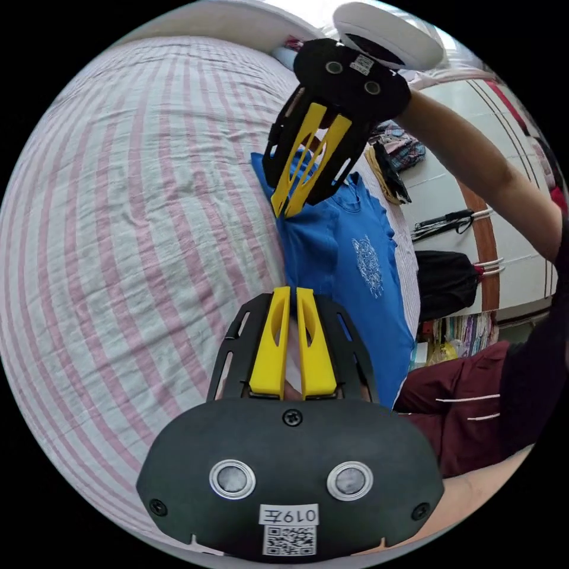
The spot at <313, 274> is how far from the camera?
a: 42.3cm b: 27.9cm
Answer: b
Checking: how far is the spot at <279, 225> from my camera right now?
a: 25.7cm b: 15.4cm
Answer: a
The spot at <385, 337> vs the spot at <288, 237>: is the first one farther from the camera?
a: Yes b: No
Answer: a
Which is more close to camera, the spot at <411, 280> or the spot at <392, 232>?
a: the spot at <411, 280> b: the spot at <392, 232>
Answer: b
